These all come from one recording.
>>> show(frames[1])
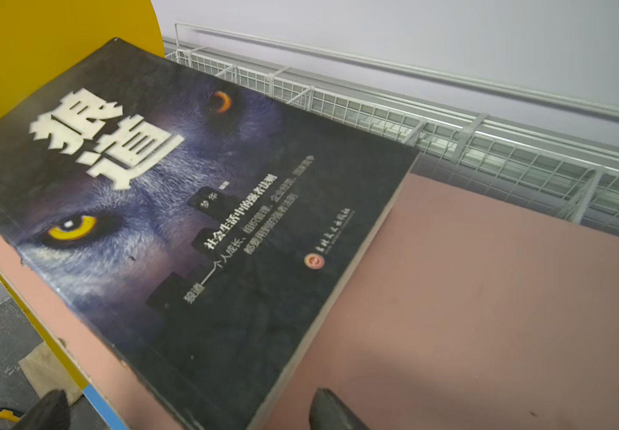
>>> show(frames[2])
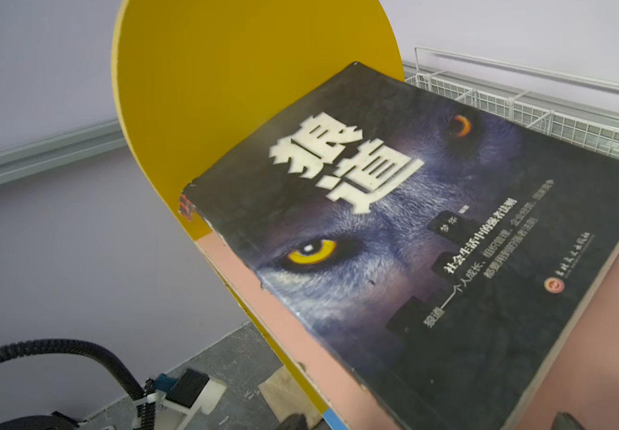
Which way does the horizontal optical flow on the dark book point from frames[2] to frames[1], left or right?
Left
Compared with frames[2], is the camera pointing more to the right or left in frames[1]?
Right
